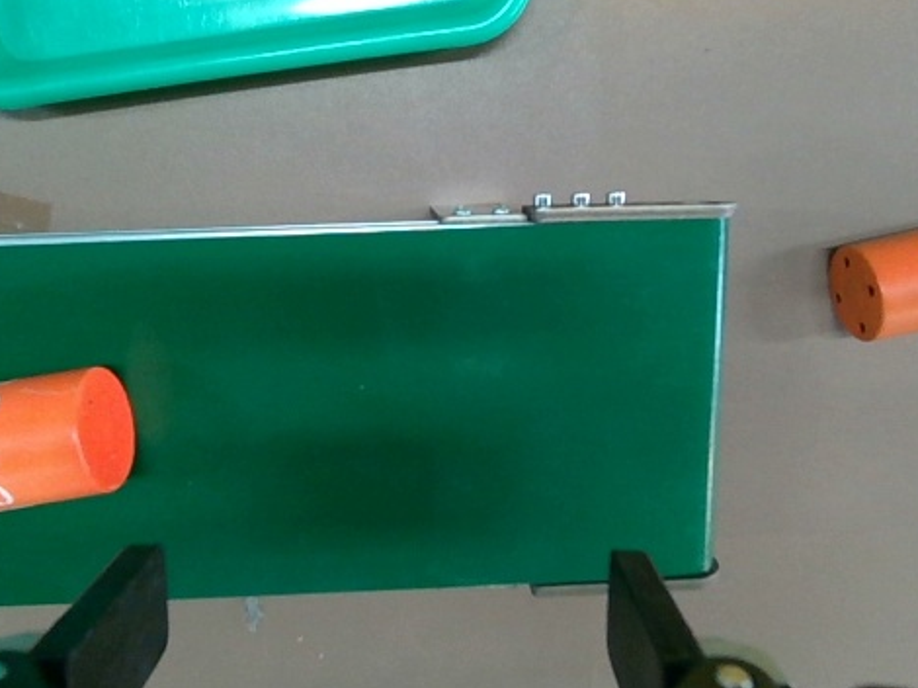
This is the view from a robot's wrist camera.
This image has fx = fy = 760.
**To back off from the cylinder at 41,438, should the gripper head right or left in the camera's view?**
right

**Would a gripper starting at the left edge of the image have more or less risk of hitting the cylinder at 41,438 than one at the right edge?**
more

